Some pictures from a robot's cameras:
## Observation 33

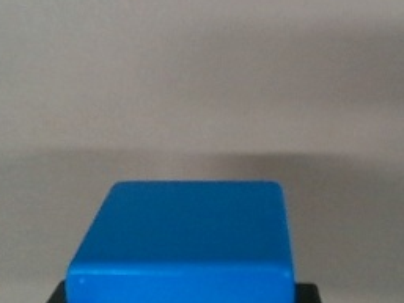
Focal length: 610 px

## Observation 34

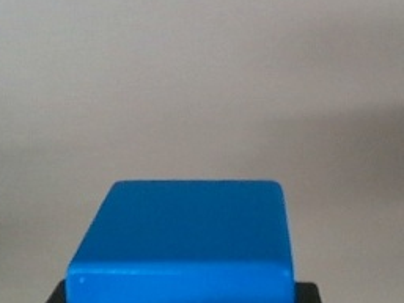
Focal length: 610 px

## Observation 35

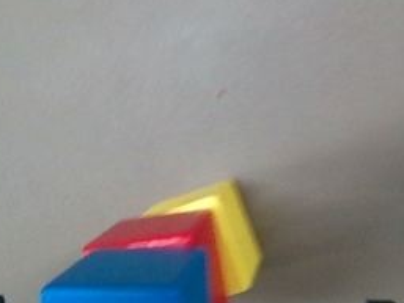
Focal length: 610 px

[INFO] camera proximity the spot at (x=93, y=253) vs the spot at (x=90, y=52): spot at (x=93, y=253)
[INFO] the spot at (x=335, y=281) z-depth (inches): 13.4
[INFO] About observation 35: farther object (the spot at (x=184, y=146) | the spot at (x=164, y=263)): spot at (x=184, y=146)
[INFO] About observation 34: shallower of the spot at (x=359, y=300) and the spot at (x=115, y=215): spot at (x=115, y=215)
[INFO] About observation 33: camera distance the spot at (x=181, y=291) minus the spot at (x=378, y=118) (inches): -3.6
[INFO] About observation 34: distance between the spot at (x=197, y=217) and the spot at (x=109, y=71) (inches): 9.7
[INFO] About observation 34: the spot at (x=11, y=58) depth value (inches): 15.4
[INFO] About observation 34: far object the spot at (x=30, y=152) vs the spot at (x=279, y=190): spot at (x=30, y=152)
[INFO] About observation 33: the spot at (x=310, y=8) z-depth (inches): 8.5
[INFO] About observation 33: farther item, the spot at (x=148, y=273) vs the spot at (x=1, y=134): spot at (x=1, y=134)
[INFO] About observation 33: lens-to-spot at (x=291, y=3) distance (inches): 8.5
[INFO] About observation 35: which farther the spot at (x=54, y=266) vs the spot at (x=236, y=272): spot at (x=54, y=266)
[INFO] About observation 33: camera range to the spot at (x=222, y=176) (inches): 9.4
